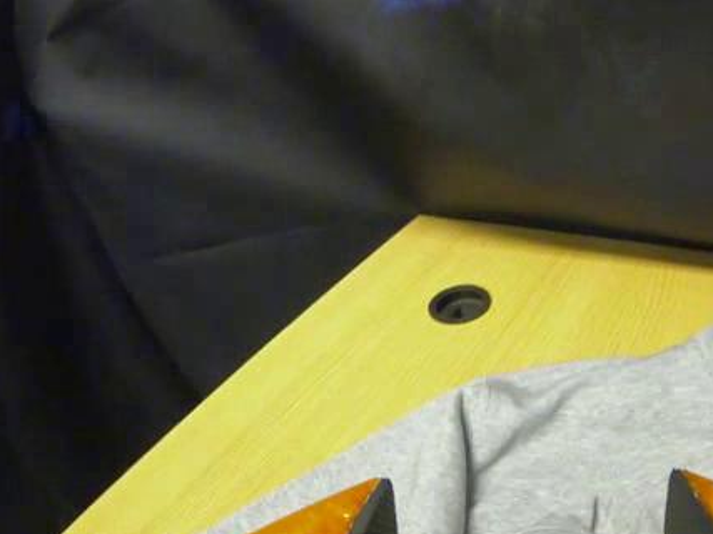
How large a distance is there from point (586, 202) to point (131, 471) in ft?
1.558

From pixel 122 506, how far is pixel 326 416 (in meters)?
0.190

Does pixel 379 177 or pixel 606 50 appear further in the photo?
pixel 379 177

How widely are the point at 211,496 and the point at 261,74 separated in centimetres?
40.2

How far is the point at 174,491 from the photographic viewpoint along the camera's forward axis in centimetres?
35.4

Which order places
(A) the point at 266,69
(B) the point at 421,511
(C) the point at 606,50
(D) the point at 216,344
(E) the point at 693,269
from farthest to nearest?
(D) the point at 216,344, (A) the point at 266,69, (E) the point at 693,269, (C) the point at 606,50, (B) the point at 421,511

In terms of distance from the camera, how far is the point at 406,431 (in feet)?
1.082

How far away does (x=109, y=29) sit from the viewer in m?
0.486

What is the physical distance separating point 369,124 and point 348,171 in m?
0.066

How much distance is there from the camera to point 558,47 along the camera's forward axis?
0.358 meters

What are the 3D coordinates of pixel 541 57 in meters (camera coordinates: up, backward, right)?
(0.187, -0.371, 0.134)

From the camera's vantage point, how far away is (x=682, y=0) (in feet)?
0.904

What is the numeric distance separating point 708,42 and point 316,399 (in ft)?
1.368

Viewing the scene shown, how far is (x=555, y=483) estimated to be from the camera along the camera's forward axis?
26.8cm

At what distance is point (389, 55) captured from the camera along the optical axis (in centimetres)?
42.9

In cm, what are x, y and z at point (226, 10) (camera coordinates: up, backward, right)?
(26.3, -44.5, -14.2)

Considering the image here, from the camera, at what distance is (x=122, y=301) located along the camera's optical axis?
29.69 inches

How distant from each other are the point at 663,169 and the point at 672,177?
0.035ft

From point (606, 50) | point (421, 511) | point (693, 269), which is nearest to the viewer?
point (421, 511)

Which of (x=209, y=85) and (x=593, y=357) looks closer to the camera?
(x=593, y=357)

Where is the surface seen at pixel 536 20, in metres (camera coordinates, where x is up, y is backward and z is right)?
(0.214, -0.351, 0.123)

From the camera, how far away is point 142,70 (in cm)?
51.5

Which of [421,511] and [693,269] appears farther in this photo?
[693,269]
